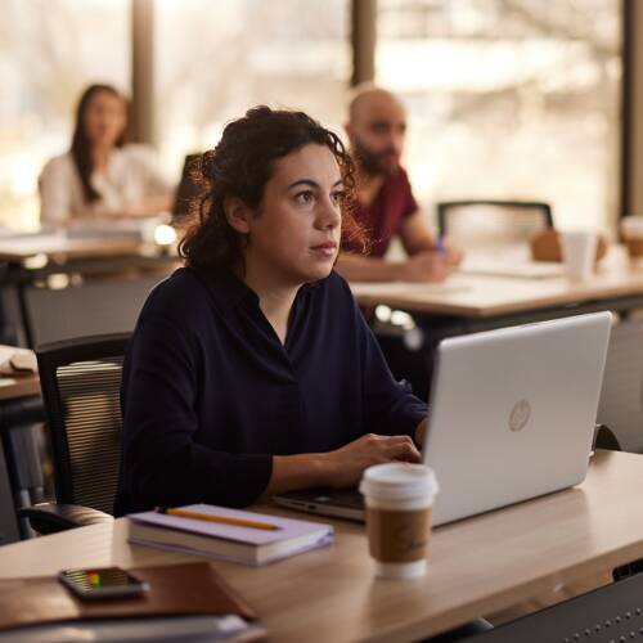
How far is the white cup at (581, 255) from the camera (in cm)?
791.6
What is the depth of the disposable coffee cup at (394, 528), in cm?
285.2
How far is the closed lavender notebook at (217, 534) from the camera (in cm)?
307.5
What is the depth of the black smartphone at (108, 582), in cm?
269.5
